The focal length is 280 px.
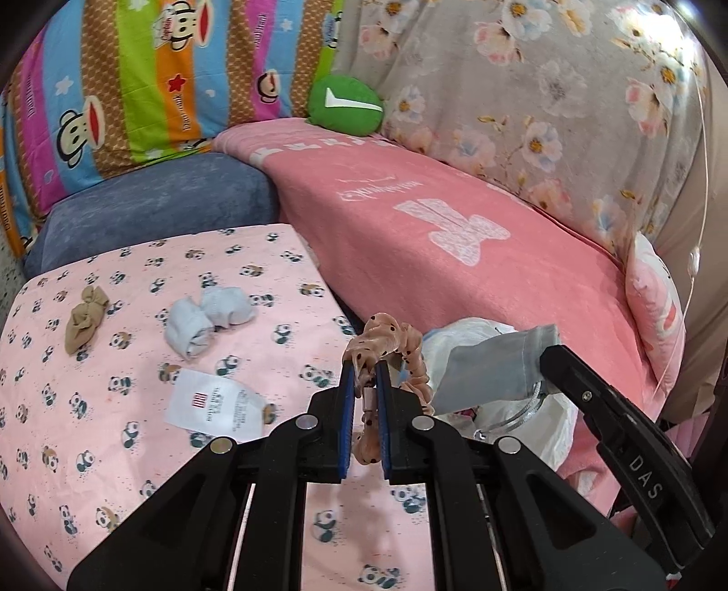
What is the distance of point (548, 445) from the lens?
27.1cm

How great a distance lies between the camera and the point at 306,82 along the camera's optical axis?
0.965 meters

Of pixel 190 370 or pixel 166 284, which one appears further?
pixel 166 284

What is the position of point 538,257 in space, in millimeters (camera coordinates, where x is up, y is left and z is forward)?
(90, -414, 575)

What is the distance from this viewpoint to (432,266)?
477 mm

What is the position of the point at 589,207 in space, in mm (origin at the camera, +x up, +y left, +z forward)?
(305, -779, 705)

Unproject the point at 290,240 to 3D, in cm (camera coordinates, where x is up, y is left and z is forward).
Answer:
(10.2, 13.7, 49.8)

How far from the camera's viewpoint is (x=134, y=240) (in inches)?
18.92

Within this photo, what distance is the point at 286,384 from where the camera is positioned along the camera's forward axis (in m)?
0.289

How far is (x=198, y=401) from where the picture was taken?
0.792 feet

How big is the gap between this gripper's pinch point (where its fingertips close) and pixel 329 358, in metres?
0.205

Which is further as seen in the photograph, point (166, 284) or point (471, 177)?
point (471, 177)

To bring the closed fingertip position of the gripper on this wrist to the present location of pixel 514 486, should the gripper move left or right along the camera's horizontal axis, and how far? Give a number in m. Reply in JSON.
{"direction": "right", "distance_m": 0.036}

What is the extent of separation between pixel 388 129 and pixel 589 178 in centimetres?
89.3

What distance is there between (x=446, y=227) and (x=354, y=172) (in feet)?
0.990

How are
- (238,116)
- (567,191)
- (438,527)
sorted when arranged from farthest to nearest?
(238,116) → (567,191) → (438,527)

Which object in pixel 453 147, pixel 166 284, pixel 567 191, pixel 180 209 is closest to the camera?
pixel 166 284

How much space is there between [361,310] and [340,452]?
0.563 metres

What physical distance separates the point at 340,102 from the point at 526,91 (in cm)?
78.2

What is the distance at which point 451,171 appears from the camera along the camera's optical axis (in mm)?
946

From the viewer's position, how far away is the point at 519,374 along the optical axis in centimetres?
14.3

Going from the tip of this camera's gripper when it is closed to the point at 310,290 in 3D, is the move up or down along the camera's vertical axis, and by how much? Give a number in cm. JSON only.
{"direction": "up", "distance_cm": 4.2}

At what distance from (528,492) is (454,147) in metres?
1.184

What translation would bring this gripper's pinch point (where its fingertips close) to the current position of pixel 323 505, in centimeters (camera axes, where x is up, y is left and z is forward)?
(-15.8, 3.8, 7.1)

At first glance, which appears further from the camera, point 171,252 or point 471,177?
point 471,177

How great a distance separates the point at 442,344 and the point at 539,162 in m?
0.845

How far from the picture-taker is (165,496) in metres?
0.042
